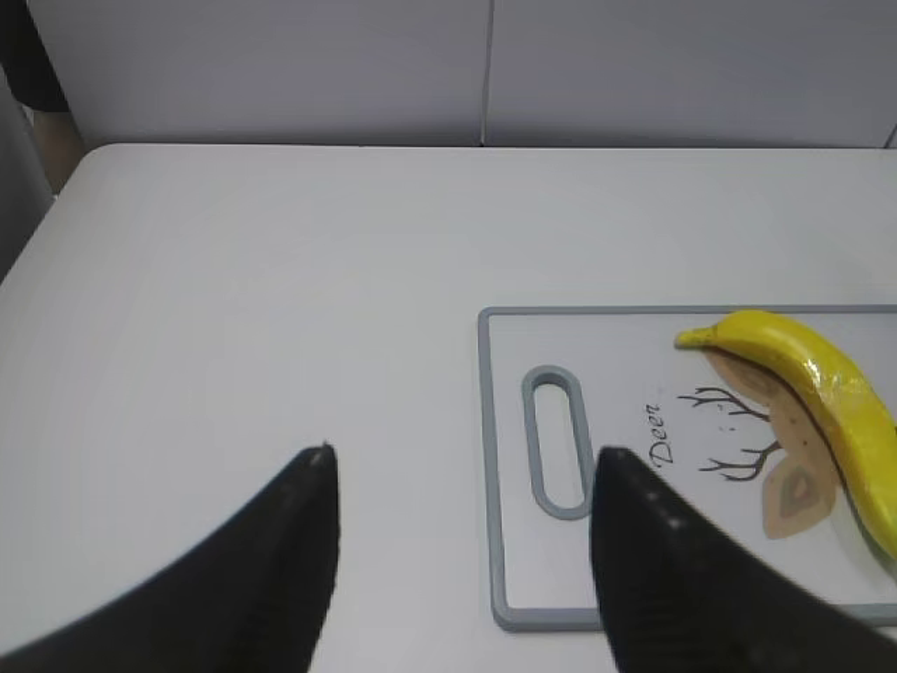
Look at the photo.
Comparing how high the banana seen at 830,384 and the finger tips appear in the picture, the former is higher.
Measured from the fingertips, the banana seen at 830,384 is 0.390 m away.
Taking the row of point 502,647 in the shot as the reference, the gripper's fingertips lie above it.
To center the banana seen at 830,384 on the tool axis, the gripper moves 0.232 m right and 0.119 m down.
